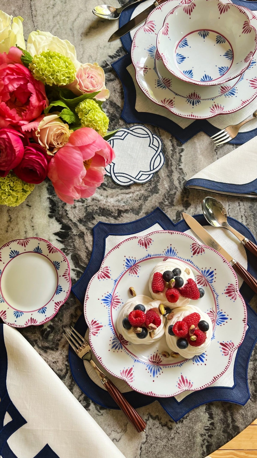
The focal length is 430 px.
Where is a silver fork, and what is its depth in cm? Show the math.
Position in the image: (105, 381)
Endpoints: (65, 330), (144, 431)
Apparent span = sqrt((144 - 65)^2 + (431 - 330)^2) = 128 px
Actual span ≈ 21.4 cm
Distance = focal length * actual span / apparent span = 430 * 21.4 / 128 = 71.9 cm
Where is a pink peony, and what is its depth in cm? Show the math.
Position in the image: (80, 165)
Endpoints: (61, 198), (98, 133)
Apparent span = sqrt((98 - 61)^2 + (198 - 133)^2) = 75 px
Actual span ≈ 9.7 cm
Distance = focal length * actual span / apparent span = 430 * 9.7 / 75 = 55.6 cm
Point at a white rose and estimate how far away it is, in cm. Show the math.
Position in the image: (51, 44)
Endpoints: (28, 38), (76, 54)
Apparent span = sqrt((76 - 28)^2 + (54 - 38)^2) = 51 px
Actual span ≈ 6.6 cm
Distance = focal length * actual span / apparent span = 430 * 6.6 / 51 = 55.6 cm
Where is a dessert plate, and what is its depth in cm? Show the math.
Position in the image: (150, 355)
Endpoints: (124, 240), (202, 387)
Apparent span = sqrt((202 - 124)^2 + (387 - 240)^2) = 166 px
Actual span ≈ 27.9 cm
Distance = focal length * actual span / apparent span = 430 * 27.9 / 166 = 72.3 cm
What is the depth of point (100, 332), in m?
0.708
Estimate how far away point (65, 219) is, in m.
0.767
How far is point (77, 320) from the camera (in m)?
0.740
